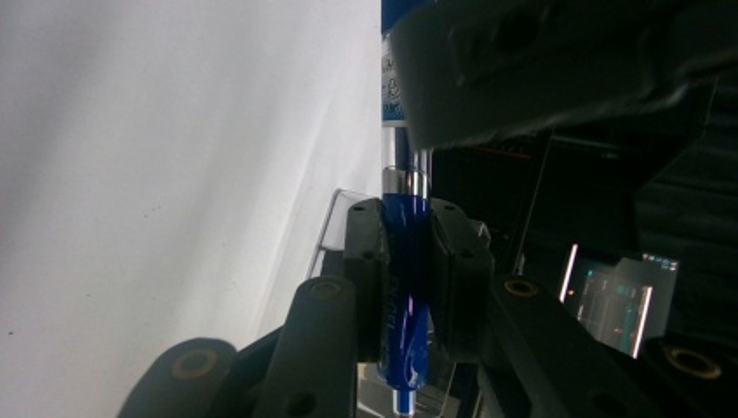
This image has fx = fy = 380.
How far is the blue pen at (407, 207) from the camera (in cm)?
9.3
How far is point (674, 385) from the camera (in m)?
0.052
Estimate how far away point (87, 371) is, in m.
0.134
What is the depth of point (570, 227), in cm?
182.7
